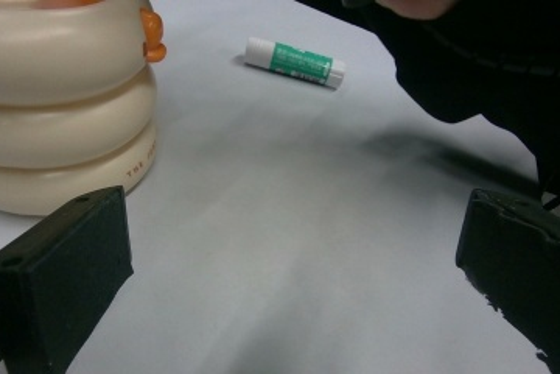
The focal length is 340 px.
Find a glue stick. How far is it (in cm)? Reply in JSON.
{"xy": [294, 63], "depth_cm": 31.7}
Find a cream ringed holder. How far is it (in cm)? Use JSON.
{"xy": [41, 117], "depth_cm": 12.9}
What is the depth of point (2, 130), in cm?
12.7
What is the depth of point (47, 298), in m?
0.059
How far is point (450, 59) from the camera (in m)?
0.199
